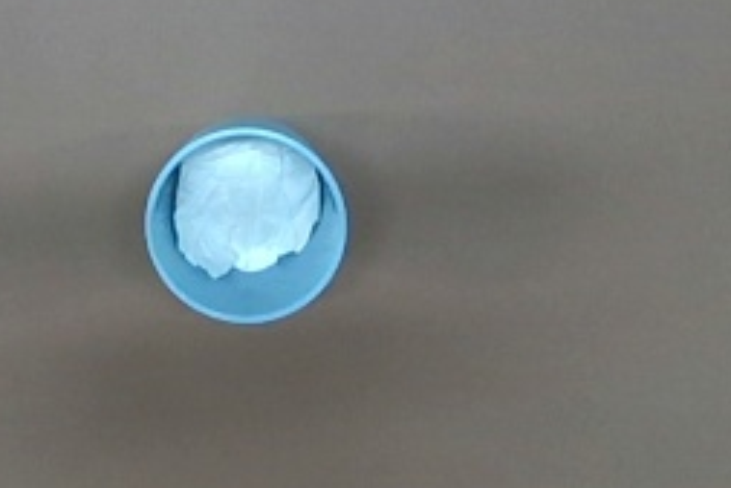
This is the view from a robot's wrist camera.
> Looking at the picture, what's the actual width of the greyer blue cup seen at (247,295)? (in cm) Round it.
9 centimeters.
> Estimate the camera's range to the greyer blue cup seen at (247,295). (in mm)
489 millimeters.
